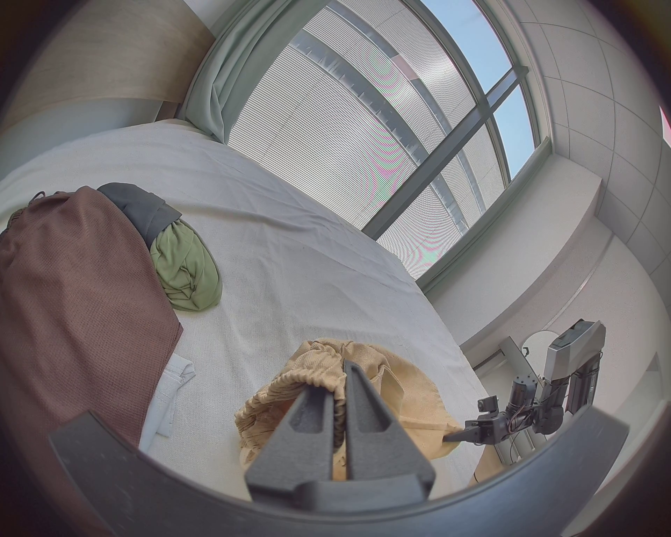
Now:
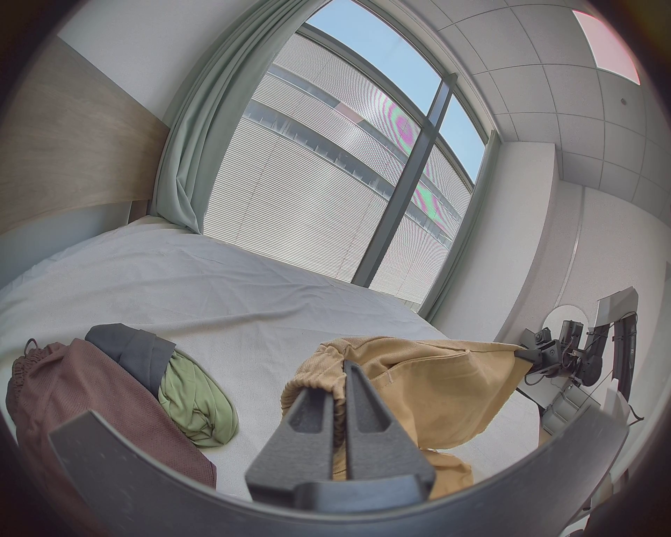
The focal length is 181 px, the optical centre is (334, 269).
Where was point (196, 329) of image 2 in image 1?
[204, 211]
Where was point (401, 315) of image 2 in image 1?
[399, 274]
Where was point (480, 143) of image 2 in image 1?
[530, 143]
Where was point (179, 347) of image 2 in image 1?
[184, 219]
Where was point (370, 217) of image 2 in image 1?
[397, 173]
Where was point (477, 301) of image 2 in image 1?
[472, 292]
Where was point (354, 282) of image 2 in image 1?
[364, 231]
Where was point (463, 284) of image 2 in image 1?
[466, 272]
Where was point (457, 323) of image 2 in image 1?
[450, 304]
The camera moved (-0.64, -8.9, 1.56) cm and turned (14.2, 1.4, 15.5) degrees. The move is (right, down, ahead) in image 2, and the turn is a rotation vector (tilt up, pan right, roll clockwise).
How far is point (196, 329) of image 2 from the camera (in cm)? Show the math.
In image 1: (204, 211)
Lens distortion: too large to triangulate
Estimated depth ≈ 31.2 cm
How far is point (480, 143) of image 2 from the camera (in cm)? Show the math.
In image 1: (530, 143)
Lens distortion: too large to triangulate
Estimated depth ≈ 168.5 cm
